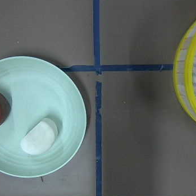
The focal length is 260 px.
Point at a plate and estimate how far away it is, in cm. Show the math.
Location: (40, 83)
Endpoints: (24, 56), (24, 177)
Apparent span = 177 − 56 = 121 px
Actual span ≈ 19.9 cm
Distance from the camera = focal length × actual span / apparent span = 260 × 19.9 / 121 = 42.8 cm
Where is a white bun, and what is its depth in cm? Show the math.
Location: (40, 136)
Endpoints: (26, 152), (55, 125)
Apparent span = √((55 − 26)² + (152 − 125)²) = 40 px
Actual span ≈ 6.4 cm
Distance from the camera = focal length × actual span / apparent span = 260 × 6.4 / 40 = 41.6 cm
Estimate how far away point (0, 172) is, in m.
0.466
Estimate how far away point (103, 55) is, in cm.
42.6
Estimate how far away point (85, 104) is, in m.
0.442
